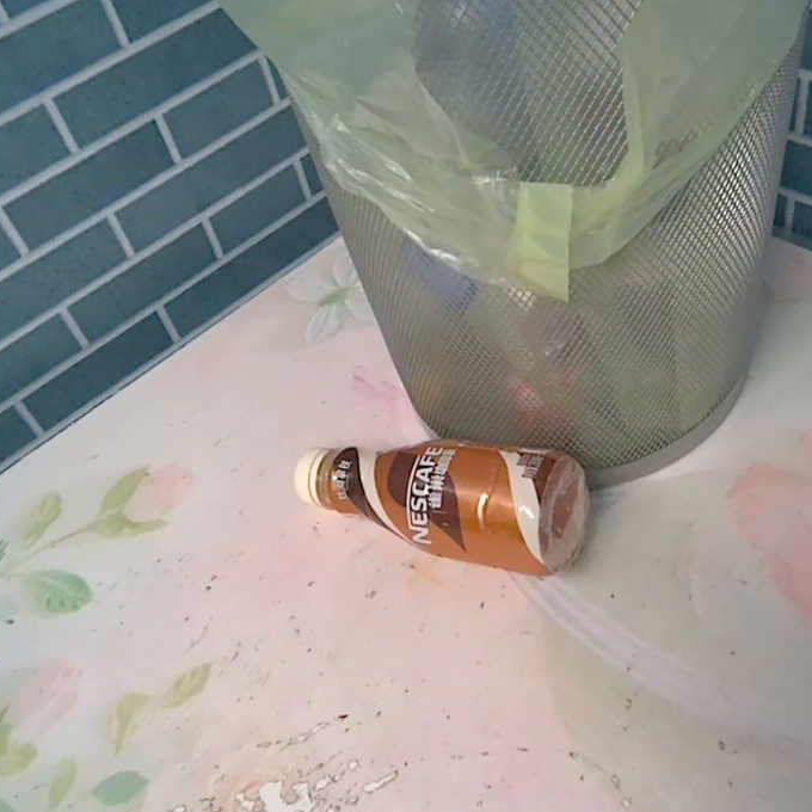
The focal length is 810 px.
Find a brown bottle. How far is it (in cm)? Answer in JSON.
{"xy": [490, 506], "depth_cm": 38.8}
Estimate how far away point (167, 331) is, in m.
0.67
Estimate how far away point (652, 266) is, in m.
0.35
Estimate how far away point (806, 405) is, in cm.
46.3
